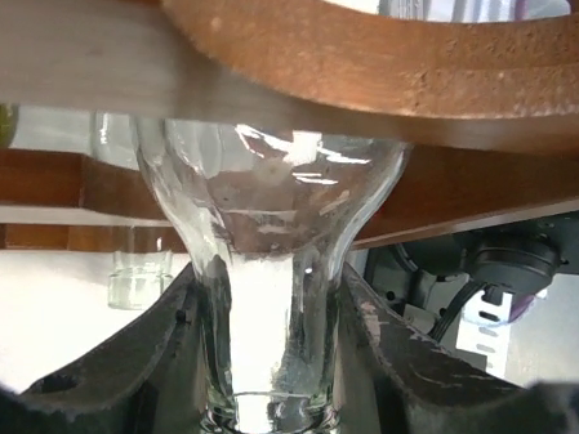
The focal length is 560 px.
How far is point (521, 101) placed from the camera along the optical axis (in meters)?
0.081

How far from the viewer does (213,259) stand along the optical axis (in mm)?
107

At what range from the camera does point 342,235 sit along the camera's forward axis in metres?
0.109

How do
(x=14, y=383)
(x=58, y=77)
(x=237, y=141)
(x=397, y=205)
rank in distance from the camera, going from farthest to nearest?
(x=14, y=383) > (x=397, y=205) > (x=237, y=141) > (x=58, y=77)

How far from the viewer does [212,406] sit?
0.367ft

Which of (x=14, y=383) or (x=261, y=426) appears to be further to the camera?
(x=14, y=383)

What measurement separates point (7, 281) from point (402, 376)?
0.807ft

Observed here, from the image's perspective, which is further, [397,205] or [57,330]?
[57,330]

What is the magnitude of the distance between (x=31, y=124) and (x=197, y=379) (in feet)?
0.631

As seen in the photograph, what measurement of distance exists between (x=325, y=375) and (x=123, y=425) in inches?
2.32

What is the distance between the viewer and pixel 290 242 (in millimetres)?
105

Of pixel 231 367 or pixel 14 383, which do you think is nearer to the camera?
pixel 231 367

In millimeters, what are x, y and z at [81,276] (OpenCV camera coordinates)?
(-106, 30, 282)

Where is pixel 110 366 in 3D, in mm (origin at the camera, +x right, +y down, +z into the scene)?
(-26, 22, 81)

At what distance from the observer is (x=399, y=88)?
3.15 inches

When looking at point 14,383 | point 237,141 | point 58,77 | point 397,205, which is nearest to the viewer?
point 58,77

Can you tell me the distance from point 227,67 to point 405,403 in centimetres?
4.3

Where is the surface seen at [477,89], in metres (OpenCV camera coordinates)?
(0.028, -0.019, 0.082)

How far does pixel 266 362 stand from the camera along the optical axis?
0.356 feet

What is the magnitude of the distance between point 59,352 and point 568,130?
256mm

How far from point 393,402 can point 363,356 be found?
0.024 m

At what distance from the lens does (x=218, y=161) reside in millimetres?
100

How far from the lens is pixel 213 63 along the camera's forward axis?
0.208 ft
